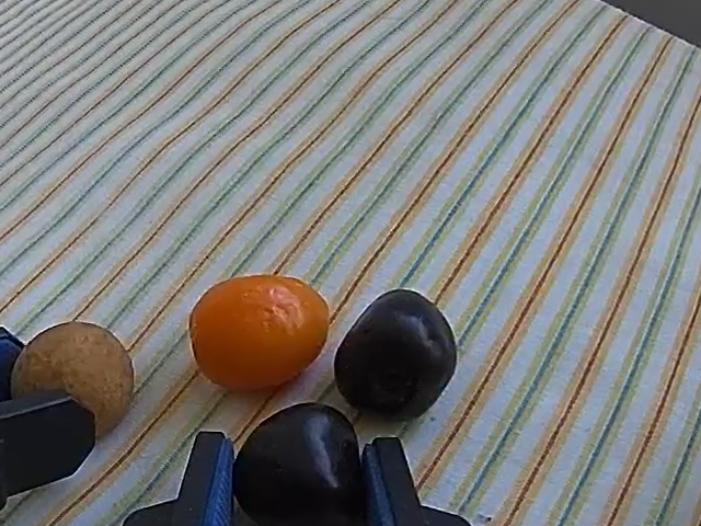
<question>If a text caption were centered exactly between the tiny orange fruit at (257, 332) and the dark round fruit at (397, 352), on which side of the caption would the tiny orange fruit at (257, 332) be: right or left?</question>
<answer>left</answer>
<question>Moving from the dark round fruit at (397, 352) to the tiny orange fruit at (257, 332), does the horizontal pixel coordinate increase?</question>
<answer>no</answer>
